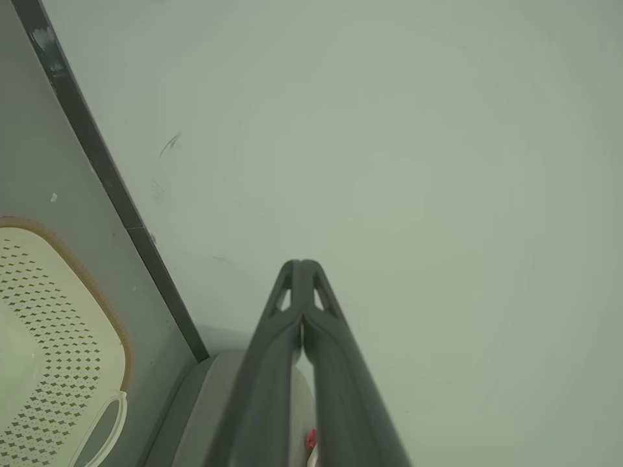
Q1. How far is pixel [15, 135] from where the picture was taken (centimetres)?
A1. 44.5cm

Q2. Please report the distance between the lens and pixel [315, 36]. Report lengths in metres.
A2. 0.438m

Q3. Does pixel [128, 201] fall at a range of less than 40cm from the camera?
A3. nope

